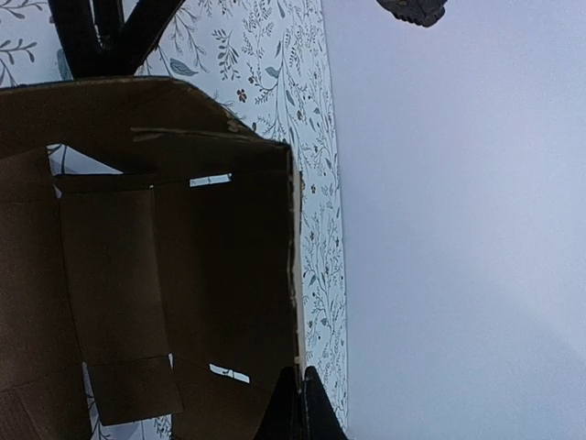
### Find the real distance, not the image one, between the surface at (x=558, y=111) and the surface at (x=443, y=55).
As the crow flies, the surface at (x=558, y=111) to the surface at (x=443, y=55) is 0.253 metres.

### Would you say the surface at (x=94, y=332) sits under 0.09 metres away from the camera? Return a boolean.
false

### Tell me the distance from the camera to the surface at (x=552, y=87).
The estimated depth of the surface at (x=552, y=87) from the camera is 0.417 metres.

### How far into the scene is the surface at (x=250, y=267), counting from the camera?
The surface at (x=250, y=267) is at a depth of 0.137 metres.

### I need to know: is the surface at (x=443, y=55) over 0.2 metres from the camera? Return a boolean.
true

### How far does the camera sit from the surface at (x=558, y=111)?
Along the camera's viewing axis, the surface at (x=558, y=111) is 0.419 metres out.

